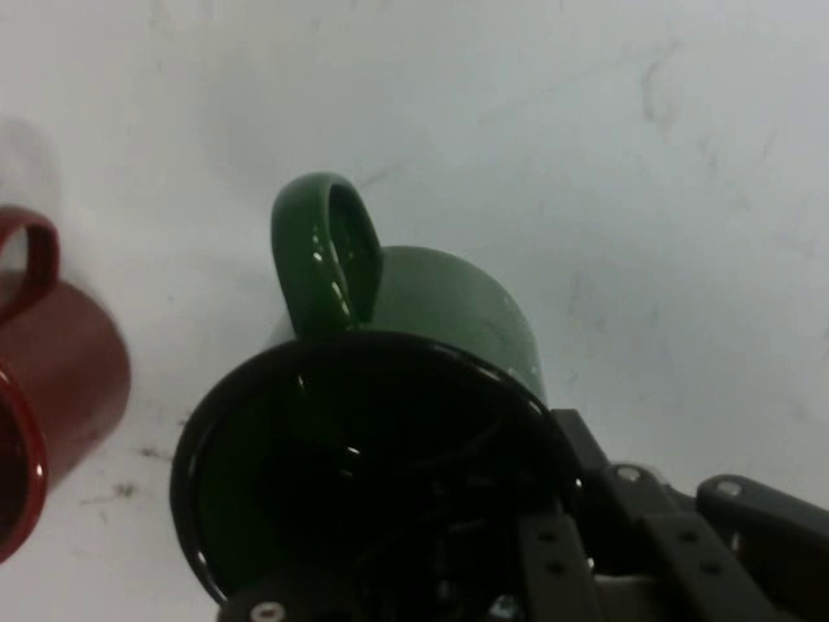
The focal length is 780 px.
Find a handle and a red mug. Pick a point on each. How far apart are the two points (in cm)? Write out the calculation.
Handle: pixel (42, 233), depth ≈ 32.0 cm
Red mug: pixel (65, 363), depth ≈ 30.0 cm
Offset across the image ≈ 5.4 cm
Depth offset = 32.0 − 30.0 = 2.0 cm
Straight-line distance = √(offset across the image² + depth offset²) = √(5.4² + 2.0²) = 5.8 cm
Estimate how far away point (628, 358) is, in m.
0.337
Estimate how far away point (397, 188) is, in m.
0.324
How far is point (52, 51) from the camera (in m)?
0.316
